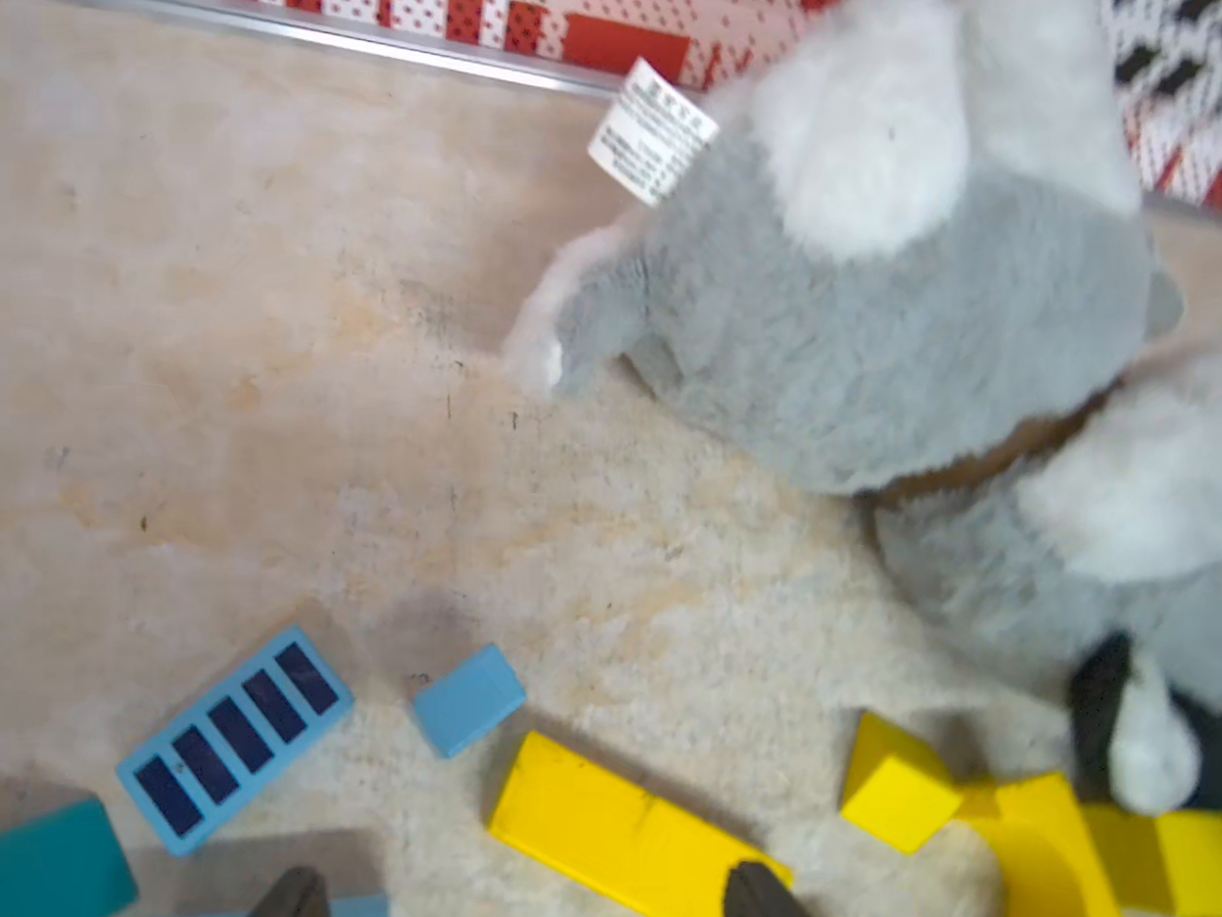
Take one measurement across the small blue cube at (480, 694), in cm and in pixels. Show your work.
Actual size: about 2.9 cm
Opposite edges: (425, 733), (513, 672)
Size in pixels = sqrt((513 - 425)^2 + (733 - 672)^2) = 107 px
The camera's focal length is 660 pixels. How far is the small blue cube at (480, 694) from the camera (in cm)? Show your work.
Distance from the camera = focal length * actual size / size in pixels = 660 * 2.9 / 107 = 17.9 cm
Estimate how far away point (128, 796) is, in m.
0.187
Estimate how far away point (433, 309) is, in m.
0.261
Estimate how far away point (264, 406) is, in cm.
23.4
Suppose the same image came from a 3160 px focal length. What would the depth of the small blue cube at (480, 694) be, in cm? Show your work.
Distance from the camera = focal length * actual size / size in pixels = 3160 * 2.9 / 107 = 85.6 cm
